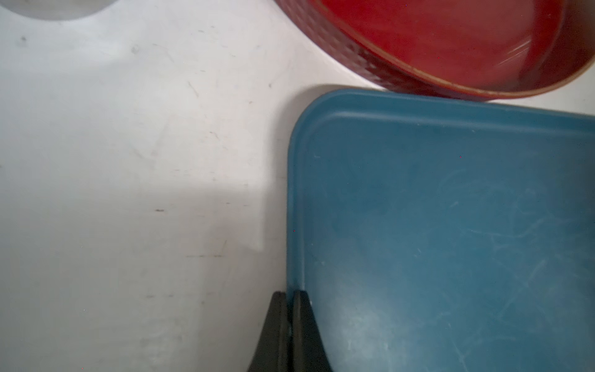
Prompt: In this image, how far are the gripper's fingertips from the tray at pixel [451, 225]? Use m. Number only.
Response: 0.092

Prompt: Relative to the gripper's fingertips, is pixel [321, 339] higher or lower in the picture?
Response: lower

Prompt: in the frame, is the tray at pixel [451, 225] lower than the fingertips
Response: no

